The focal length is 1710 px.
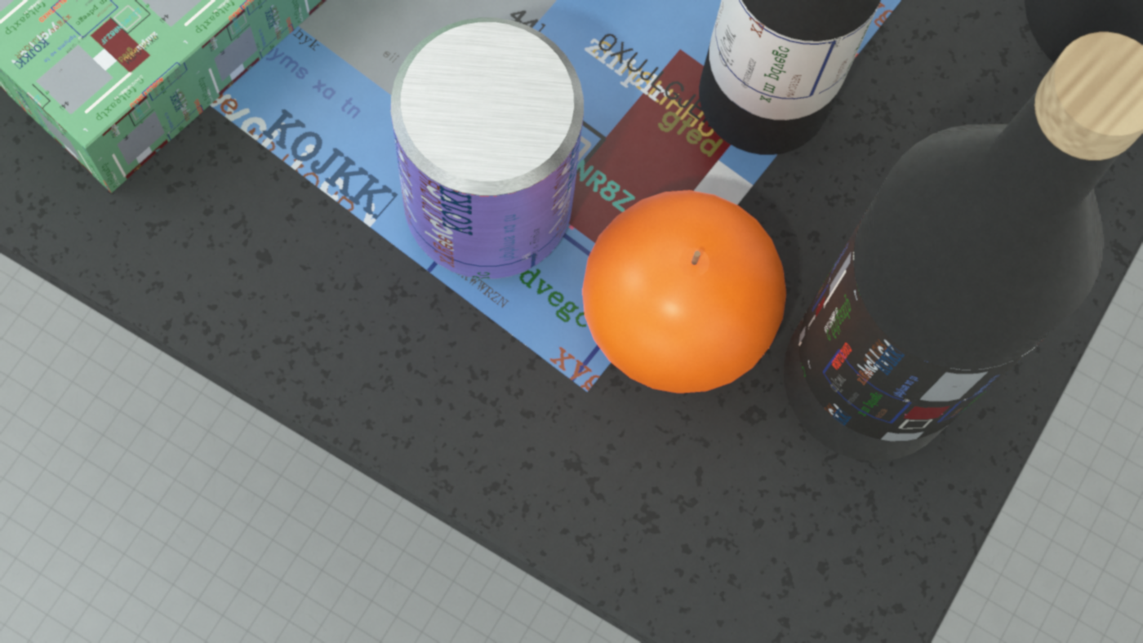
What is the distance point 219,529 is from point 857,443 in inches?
38.40

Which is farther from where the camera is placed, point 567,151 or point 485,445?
point 485,445

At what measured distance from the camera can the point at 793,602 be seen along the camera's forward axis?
713 millimetres

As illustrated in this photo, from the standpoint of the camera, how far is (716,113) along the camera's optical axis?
29.82 inches

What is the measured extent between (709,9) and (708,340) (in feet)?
0.63

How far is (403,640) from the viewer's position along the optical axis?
154.6 cm

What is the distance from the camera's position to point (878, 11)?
79.4 cm

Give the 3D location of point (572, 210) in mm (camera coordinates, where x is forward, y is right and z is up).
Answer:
(759, 1, 49)

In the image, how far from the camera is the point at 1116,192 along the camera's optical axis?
2.537 feet

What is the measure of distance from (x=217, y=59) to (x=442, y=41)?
0.427 feet

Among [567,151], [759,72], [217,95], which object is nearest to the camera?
[567,151]

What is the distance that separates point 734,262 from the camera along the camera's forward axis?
675 mm

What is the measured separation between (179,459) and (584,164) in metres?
0.92

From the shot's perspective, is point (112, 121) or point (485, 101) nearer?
point (485, 101)

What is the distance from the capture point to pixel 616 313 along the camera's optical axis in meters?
0.68

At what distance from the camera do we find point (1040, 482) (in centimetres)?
161.5

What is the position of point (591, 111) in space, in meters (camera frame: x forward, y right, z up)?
(0.773, 0.009, 0.095)

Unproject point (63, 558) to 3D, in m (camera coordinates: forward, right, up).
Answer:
(1.554, -0.461, -0.215)

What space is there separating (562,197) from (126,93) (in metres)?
0.19

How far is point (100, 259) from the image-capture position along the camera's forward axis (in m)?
0.74

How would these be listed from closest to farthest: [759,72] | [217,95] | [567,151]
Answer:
[567,151] < [759,72] < [217,95]

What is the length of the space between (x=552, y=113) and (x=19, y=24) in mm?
237
